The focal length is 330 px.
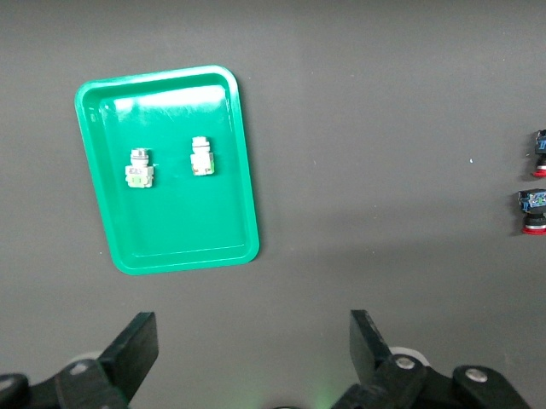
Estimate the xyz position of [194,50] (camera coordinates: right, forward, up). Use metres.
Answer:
(-0.130, 0.530, 0.254)

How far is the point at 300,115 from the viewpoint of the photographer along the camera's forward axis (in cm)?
55.1

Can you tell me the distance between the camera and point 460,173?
1.864 feet

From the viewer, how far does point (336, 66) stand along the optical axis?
0.532 metres

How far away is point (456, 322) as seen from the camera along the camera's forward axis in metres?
0.633

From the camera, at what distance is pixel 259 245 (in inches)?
23.72

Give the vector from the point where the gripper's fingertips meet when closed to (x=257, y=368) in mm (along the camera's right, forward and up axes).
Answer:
(-27, 498, -261)

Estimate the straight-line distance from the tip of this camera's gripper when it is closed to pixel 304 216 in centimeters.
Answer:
43.2

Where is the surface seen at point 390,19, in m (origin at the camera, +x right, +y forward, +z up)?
(0.181, 0.516, 0.298)

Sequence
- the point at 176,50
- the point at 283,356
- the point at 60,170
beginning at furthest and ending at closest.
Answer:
the point at 283,356, the point at 60,170, the point at 176,50

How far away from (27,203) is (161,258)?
260mm

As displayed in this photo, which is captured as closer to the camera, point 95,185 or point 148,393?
point 95,185

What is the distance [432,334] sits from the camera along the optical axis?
2.099 ft

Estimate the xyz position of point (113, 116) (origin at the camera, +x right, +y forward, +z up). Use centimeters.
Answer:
(-27.2, 55.3, 15.5)

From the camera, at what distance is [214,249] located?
602 millimetres

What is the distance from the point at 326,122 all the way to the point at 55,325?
2.125 feet

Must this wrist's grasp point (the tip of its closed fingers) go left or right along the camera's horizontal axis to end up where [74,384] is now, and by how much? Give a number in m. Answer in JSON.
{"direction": "left", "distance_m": 0.049}

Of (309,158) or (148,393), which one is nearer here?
(309,158)

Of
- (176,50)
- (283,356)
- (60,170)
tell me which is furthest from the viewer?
(283,356)

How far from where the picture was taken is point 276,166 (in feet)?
1.871

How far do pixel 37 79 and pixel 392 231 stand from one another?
2.155 feet

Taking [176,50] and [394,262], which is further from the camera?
[394,262]

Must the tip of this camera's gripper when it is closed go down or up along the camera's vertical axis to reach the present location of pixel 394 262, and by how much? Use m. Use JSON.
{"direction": "down", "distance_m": 0.037}

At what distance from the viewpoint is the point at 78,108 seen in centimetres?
52.4

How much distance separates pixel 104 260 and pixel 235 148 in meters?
0.325

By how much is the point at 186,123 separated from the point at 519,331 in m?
0.735

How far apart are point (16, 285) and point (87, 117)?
1.197ft
